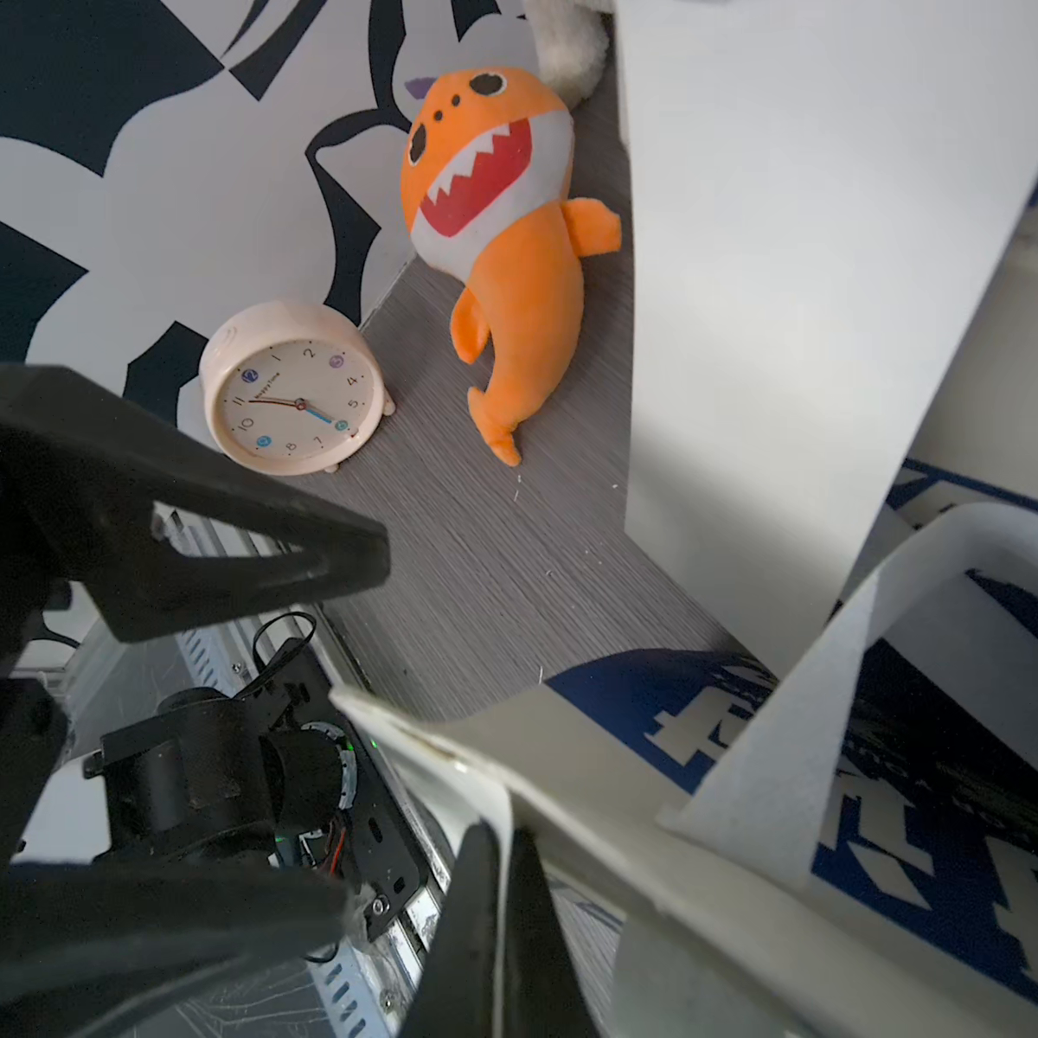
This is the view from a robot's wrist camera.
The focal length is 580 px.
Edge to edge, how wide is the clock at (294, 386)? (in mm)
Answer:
roughly 121mm
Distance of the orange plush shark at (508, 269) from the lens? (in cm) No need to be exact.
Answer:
roughly 36cm
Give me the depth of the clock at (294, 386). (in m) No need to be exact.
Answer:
roughly 0.41m
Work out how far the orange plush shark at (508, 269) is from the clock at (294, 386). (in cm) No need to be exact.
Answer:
roughly 17cm
